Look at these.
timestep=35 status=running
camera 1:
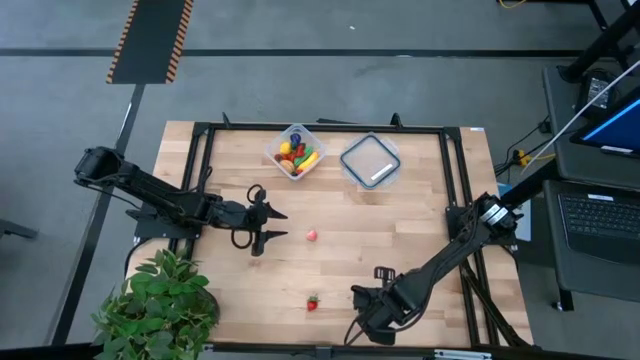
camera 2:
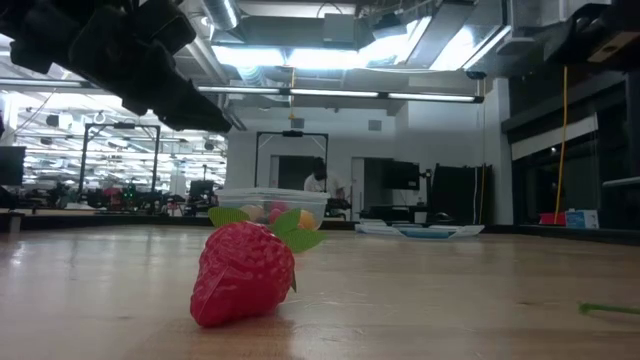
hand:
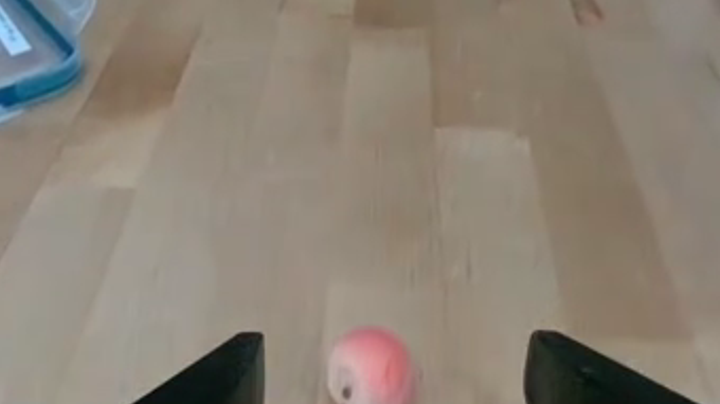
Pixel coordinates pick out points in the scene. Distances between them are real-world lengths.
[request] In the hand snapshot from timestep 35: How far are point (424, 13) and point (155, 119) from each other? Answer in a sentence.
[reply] I'd say 8 inches.
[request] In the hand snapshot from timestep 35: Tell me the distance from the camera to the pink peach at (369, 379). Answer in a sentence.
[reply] I'd estimate 9 inches.
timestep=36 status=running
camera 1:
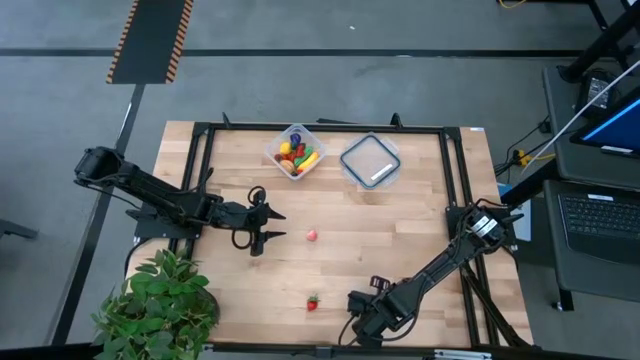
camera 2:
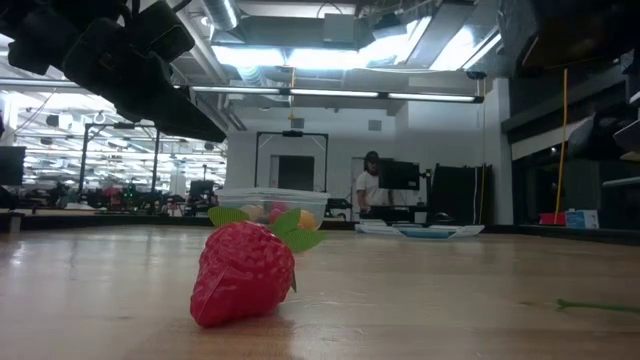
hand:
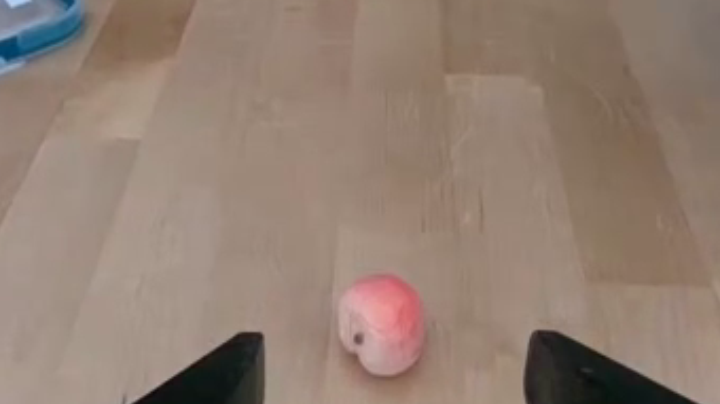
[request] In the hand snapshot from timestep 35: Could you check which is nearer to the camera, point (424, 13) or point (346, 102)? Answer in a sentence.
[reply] Point (346, 102) sits closer.
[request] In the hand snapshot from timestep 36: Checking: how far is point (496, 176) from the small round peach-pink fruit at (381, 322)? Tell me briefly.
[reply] Roughly 4 inches in a straight line.
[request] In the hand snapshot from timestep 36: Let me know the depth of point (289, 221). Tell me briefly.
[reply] 11 inches.
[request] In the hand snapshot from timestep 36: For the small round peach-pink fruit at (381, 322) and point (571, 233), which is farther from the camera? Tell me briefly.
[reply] Point (571, 233), I'd say.
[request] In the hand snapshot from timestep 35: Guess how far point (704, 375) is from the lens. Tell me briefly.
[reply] 10 inches.
